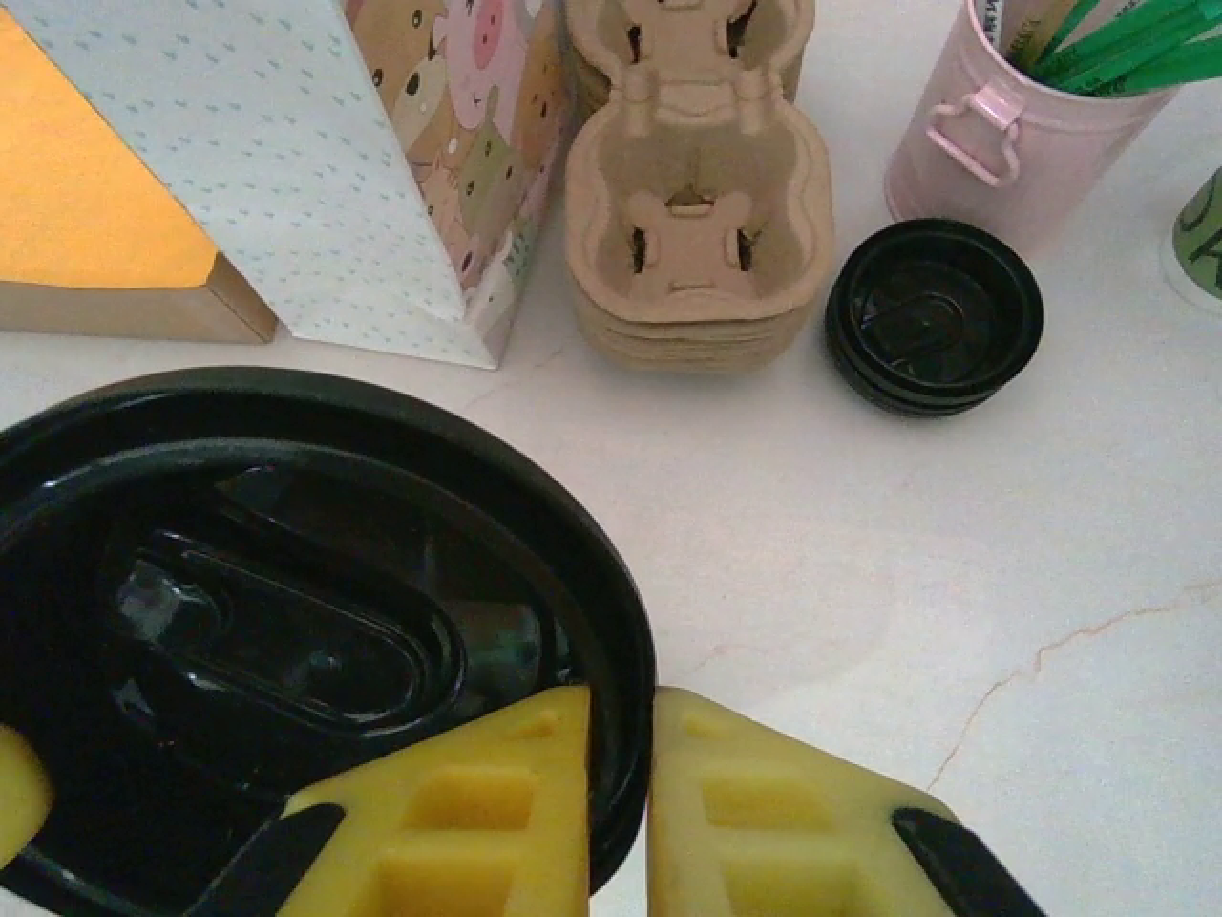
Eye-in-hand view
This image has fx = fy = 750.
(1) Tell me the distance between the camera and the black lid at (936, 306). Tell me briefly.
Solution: 13.8 inches.
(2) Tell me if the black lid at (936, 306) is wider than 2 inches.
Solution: Yes.
